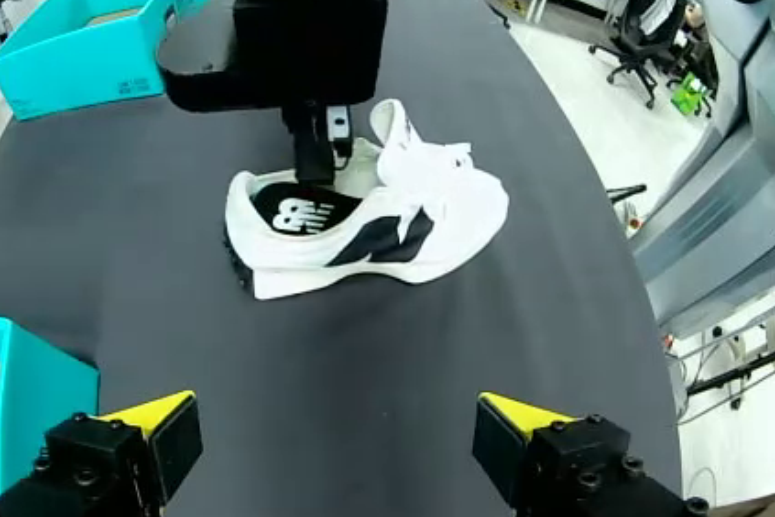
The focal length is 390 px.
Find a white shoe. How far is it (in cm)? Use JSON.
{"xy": [409, 211], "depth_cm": 33.1}
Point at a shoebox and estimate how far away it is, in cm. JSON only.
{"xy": [83, 50], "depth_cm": 39.9}
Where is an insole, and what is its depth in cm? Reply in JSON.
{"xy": [295, 208], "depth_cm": 33.3}
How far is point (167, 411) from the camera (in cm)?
8.5
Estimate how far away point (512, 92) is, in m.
0.570
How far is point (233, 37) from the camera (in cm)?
16.7
